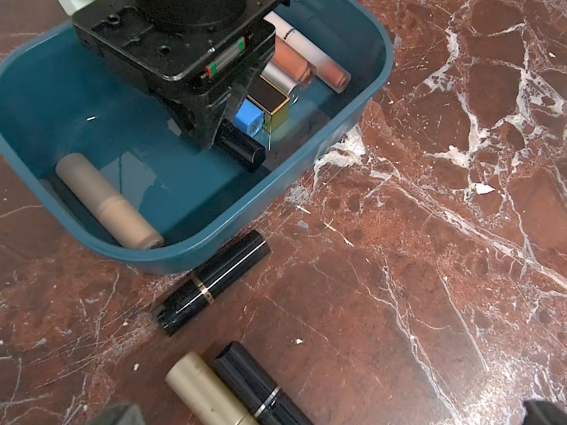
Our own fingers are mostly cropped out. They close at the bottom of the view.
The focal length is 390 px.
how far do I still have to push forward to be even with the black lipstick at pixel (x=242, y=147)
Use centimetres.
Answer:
20.9 centimetres
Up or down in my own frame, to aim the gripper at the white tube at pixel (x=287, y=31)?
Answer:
up
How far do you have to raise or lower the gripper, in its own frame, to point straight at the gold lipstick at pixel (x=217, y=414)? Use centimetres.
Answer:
down: 10.8 centimetres
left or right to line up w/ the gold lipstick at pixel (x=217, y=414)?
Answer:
left
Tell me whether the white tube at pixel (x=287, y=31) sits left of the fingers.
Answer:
yes
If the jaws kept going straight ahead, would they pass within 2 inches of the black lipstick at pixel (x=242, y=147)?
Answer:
no
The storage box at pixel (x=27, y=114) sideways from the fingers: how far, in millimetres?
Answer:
left: 190 millimetres
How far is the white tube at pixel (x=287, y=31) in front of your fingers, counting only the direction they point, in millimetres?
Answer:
305 millimetres
